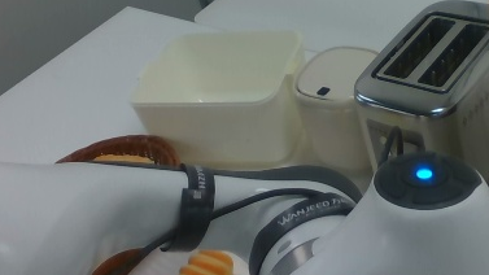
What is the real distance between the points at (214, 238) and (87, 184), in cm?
12.9
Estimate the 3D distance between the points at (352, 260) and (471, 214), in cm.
8.2
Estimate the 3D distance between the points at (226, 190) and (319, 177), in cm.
7.6
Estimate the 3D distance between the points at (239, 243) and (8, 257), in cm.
21.0
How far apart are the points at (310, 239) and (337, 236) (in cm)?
2.9
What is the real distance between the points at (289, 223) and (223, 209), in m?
0.054
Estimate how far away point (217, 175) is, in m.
0.597
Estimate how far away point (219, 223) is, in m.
0.591
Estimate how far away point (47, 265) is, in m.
0.443
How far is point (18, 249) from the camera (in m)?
0.432
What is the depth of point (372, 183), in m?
0.533
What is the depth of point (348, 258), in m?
0.511
